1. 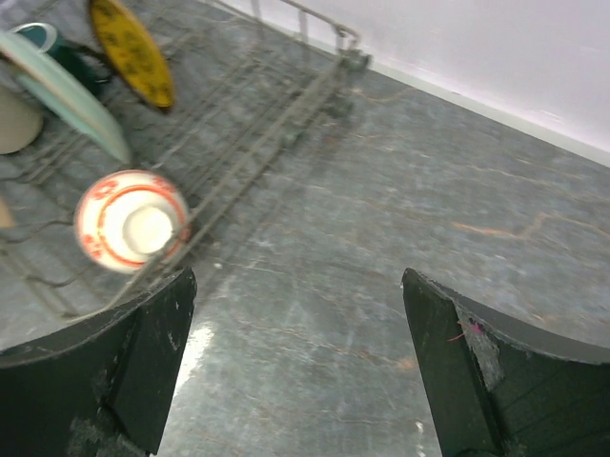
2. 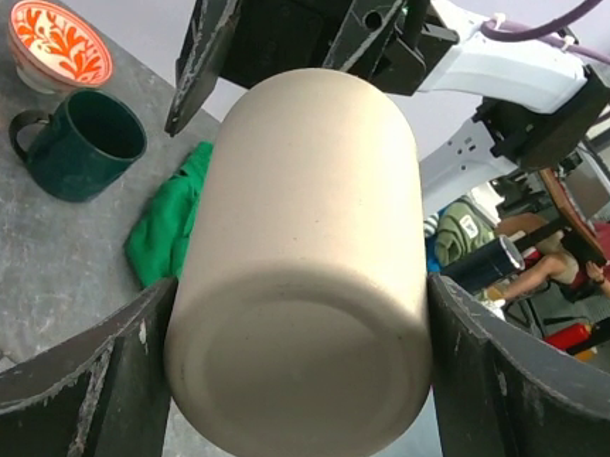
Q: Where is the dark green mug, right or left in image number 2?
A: left
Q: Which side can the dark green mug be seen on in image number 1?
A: left
